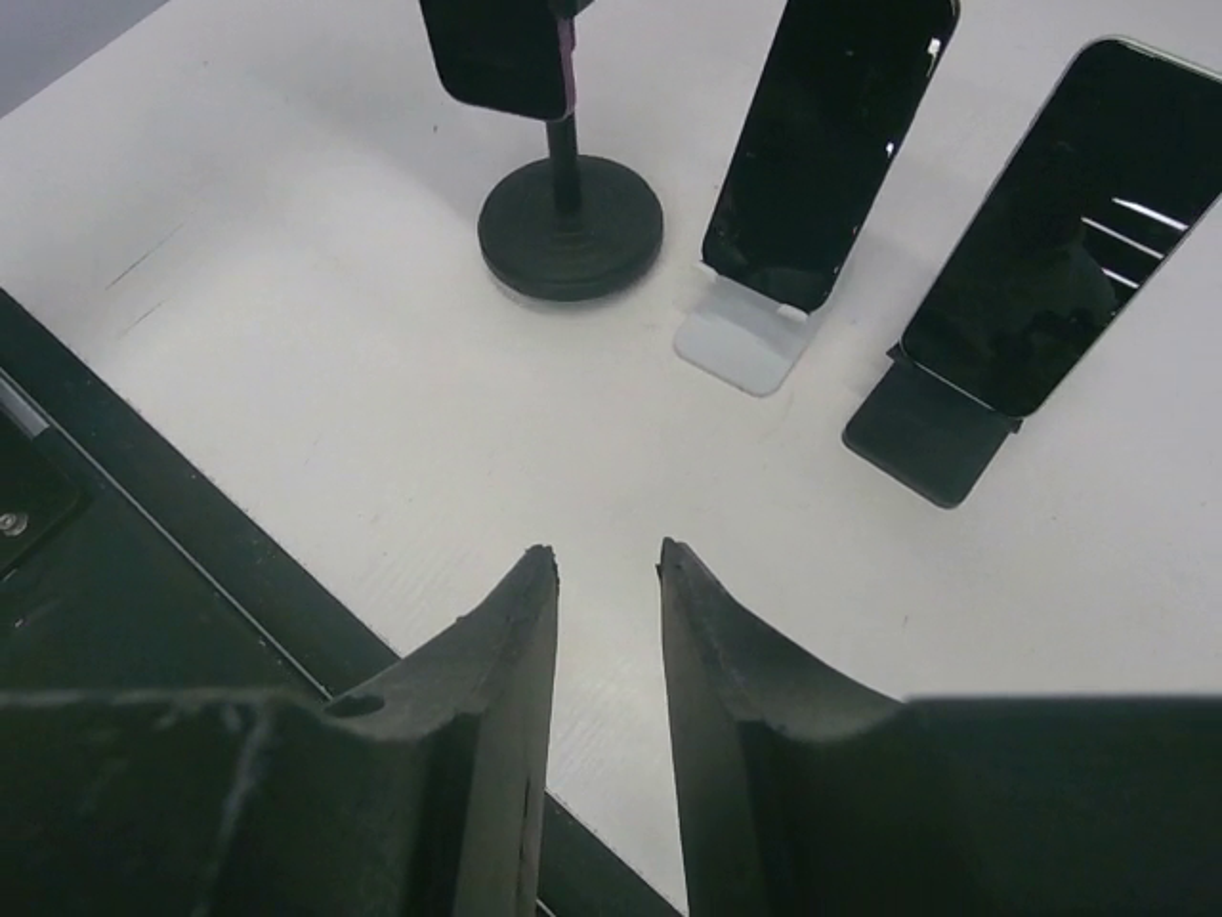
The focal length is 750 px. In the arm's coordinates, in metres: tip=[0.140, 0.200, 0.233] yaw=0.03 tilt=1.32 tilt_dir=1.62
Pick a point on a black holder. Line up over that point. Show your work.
Black holder: at (569, 228)
Spot straight below the gripper: (645, 703)
Gap right in the image ≈ -0.039 m
Gap up in the image ≈ 0.270 m
Image right, in the arm's axes = (cos(yaw), sin(yaw)) = (cos(0.03), sin(0.03)) = (1.000, 0.030)
Image up, in the arm's axes = (-sin(yaw), cos(yaw)) = (-0.030, 1.000)
Move = gap right × image right + gap up × image up = -0.039 × (1.000, 0.030) + 0.270 × (-0.030, 1.000) = (-0.047, 0.269) m
Target = tip + move = (0.140, 0.200) + (-0.047, 0.269) = (0.093, 0.469) m
Distance to move = √((-0.047)² + 0.269²) = 0.273 m
Lined up before the move (within 0.02 m)? 0.273 ≥ 0.02, so no
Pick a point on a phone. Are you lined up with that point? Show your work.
Phone: at (850, 65)
Spot straight below the gripper: (645, 703)
Gap right in the image ≈ 0.098 m
Gap up in the image ≈ 0.246 m
Image right, in the arm's axes = (cos(yaw), sin(yaw)) = (cos(0.03), sin(0.03)) = (1.000, 0.030)
Image up, in the arm's axes = (-sin(yaw), cos(yaw)) = (-0.030, 1.000)
Move = gap right × image right + gap up × image up = 0.098 × (1.000, 0.030) + 0.246 × (-0.030, 1.000) = (0.091, 0.249) m
Target = tip + move = (0.140, 0.200) + (0.091, 0.249) = (0.231, 0.449) m
Distance to move = √(0.091² + 0.249²) = 0.265 m
Lined up (within 0.02 m)? 0.265 ≥ 0.02, so no
